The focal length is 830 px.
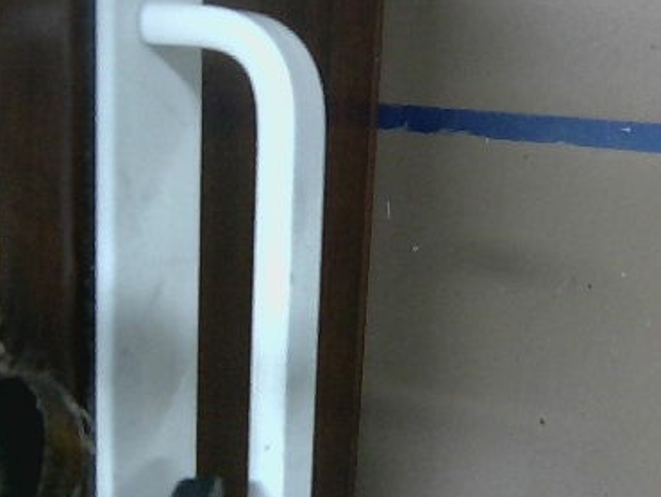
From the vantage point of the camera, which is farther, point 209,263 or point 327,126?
point 327,126

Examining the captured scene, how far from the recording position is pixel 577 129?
27.3cm

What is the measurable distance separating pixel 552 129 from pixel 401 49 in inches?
2.45

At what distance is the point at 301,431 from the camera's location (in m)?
0.153

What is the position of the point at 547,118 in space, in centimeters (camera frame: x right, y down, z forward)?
(7.4, -4.4, 27.6)

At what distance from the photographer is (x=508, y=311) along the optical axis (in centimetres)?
29.4

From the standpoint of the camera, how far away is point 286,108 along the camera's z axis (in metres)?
0.137

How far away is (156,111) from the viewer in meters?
0.150

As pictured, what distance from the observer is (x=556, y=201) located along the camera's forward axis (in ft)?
0.918

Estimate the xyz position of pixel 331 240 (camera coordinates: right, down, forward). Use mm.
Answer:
(0, -3, 275)

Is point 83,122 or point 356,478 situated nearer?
point 83,122

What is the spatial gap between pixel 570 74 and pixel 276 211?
16.6 cm

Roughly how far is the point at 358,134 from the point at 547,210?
0.231ft

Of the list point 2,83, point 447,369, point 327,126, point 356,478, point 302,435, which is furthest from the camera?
point 356,478

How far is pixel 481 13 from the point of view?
0.920 feet

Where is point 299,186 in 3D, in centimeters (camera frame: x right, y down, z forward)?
(-0.5, -1.1, 14.1)

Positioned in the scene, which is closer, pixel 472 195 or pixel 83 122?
pixel 83 122

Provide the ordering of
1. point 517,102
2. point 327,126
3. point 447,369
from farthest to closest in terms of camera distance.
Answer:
point 447,369
point 517,102
point 327,126

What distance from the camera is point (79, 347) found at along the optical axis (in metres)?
0.149

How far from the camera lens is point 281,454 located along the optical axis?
14.9cm

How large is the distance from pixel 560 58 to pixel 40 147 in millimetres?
190

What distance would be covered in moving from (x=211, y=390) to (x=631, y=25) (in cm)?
17.6

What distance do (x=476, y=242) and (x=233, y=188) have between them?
130 mm
